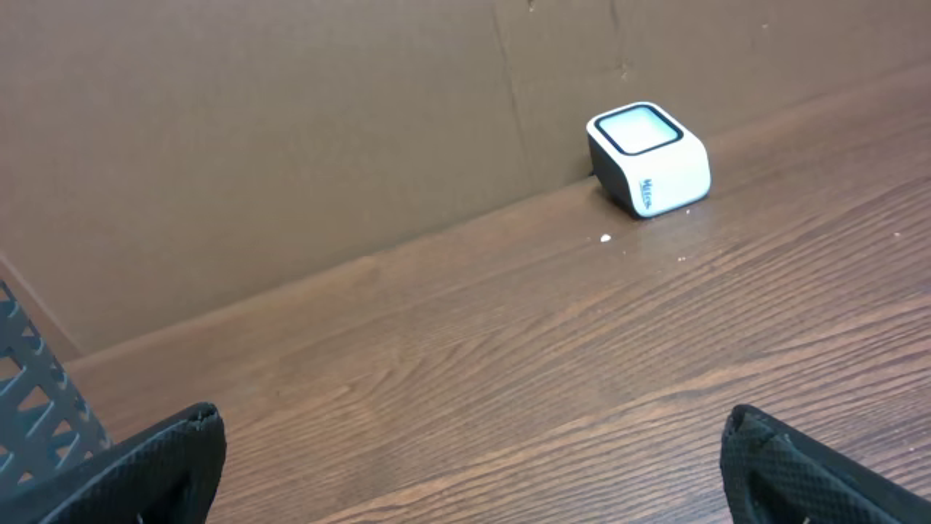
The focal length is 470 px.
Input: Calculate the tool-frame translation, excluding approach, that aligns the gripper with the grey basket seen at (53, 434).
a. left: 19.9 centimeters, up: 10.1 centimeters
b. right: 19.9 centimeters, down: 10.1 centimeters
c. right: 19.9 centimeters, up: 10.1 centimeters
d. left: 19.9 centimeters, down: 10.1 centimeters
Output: d
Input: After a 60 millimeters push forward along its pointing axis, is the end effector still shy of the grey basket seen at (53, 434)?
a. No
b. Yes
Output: b
